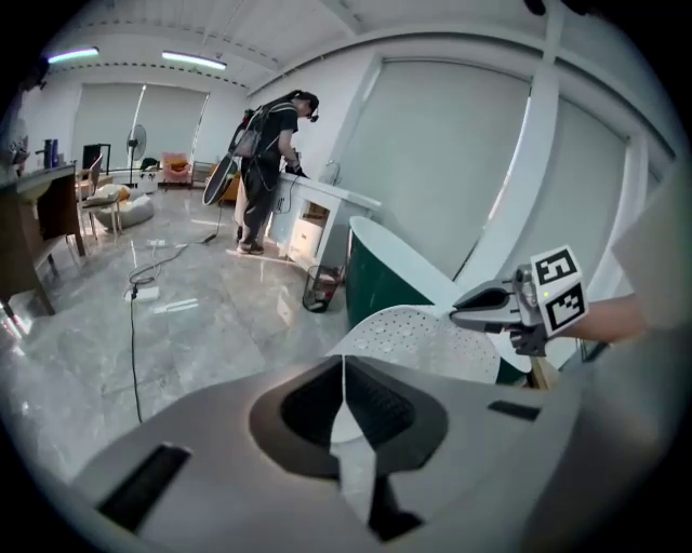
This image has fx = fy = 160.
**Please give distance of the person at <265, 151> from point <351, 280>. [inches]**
About 46.9 inches

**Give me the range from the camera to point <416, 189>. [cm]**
About 121.9 centimeters

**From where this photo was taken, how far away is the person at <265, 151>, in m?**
About 0.996 meters

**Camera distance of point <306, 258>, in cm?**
About 123.9 centimeters

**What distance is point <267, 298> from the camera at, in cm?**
About 106.0 centimeters

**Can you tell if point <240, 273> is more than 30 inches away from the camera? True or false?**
True

